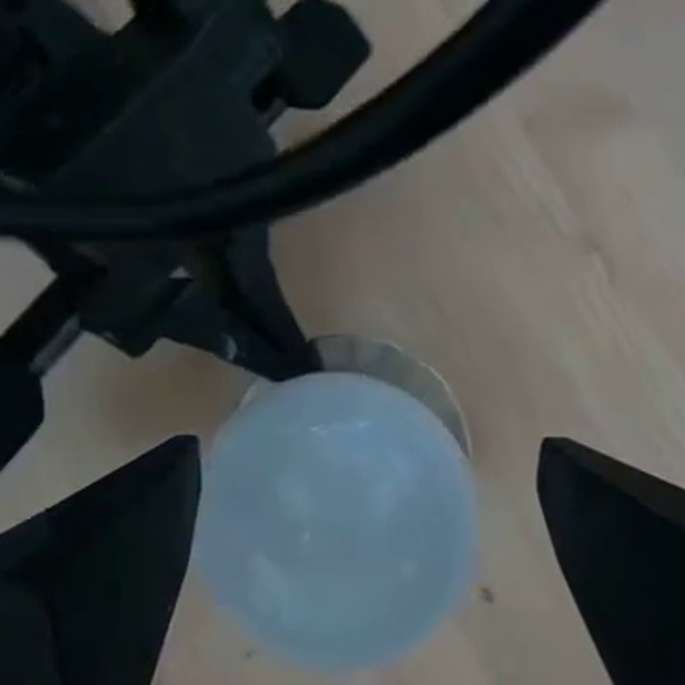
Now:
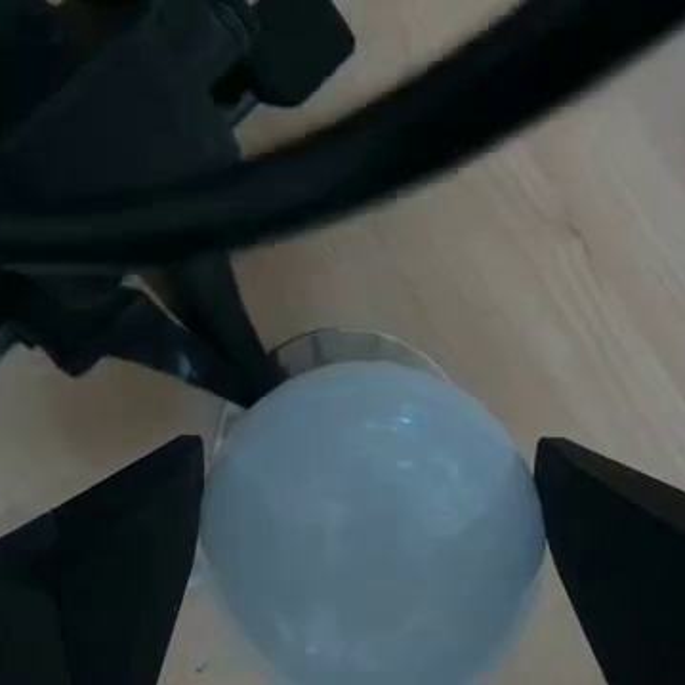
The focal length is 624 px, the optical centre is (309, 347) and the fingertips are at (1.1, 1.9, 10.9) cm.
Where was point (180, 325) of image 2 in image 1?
[226, 311]
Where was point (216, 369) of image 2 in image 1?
[260, 350]
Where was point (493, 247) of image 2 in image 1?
[516, 262]
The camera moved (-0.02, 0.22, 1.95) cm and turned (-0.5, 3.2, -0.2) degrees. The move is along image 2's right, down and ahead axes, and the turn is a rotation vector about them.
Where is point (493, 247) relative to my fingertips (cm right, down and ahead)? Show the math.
In image 1: (516, 262)
Lens distortion: small
Corrected for the turn = (516, 262) rotated by (0.5, -3.2, 0.2) degrees = (479, 259)
Disparity in x = 479 - 493 = -14 px
Pixels from centre = 479 - 309 = 170 px
Depth = (focal length * move right - pixels from centre * move ahead) / disparity = (624 * (-0.02) - 170 * 1.95) / (-14) = (-12.48 - 331.5) / (-14) = -343.98 / (-14) = 24.6 cm
Right of the camera = (x - centre x) * depth / focal length = (493 - 309) * 24.6 / 624 = 7.3 cm
Down from the camera = (y - centre y) * depth / focal length = (247 - 347) * 24.6 / 624 = -3.9 cm
Offset = (right, down, depth) - fingertips = (7.3, -3.9, 24.6) - (1.1, 1.9, 10.9) = (6.2, -5.8, 13.7) cm
If I closed now, would that point be between the fingertips? no
